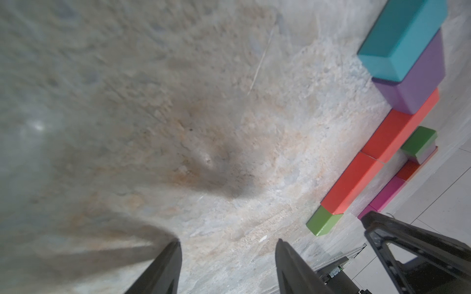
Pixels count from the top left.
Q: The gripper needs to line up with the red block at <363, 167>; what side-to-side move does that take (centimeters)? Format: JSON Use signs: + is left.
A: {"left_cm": -11.8}
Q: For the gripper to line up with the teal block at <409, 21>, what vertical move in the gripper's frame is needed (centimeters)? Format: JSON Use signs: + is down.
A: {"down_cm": -10.3}
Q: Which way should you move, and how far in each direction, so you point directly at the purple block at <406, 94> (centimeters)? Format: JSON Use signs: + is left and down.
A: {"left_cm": -10.7, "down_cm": -7.3}
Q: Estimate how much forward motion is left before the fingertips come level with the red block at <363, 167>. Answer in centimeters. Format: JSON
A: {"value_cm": 6.1}
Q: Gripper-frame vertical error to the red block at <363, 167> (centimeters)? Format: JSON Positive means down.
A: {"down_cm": -1.2}
